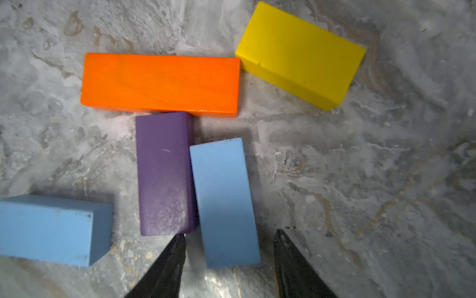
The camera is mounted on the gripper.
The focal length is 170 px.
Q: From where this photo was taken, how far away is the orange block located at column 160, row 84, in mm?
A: ~91 mm
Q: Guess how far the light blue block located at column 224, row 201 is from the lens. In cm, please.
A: ~8.5 cm
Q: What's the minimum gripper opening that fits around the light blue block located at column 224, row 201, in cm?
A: ~2.8 cm
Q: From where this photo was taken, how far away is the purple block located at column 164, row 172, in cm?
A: ~8.8 cm
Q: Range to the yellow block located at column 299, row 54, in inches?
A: ~3.4 in
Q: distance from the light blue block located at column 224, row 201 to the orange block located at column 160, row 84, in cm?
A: ~6.8 cm
